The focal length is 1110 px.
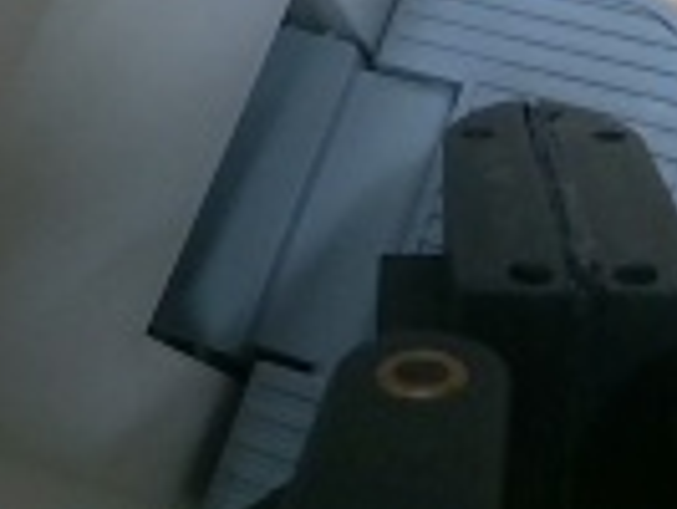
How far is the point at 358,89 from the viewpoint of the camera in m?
0.102

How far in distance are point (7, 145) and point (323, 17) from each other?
0.034 meters

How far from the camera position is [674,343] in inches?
2.96

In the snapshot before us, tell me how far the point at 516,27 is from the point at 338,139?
2.1 cm

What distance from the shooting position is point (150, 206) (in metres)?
0.095

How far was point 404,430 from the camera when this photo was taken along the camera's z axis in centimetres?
6.6

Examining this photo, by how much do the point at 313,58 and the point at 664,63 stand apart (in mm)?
41

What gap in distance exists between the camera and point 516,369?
0.077 meters

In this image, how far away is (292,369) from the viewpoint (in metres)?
0.098

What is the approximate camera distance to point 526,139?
3.69 inches

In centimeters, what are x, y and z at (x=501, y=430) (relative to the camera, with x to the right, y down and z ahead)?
(1.0, 1.0, 6.5)

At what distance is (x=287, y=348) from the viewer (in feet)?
0.315

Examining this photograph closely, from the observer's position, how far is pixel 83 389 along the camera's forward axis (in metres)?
0.082

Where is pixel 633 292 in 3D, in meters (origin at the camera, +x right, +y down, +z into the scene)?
(0.020, 0.003, 0.074)

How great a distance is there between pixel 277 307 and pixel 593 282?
3.1 cm

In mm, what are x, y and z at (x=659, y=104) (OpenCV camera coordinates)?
(34, -16, 115)
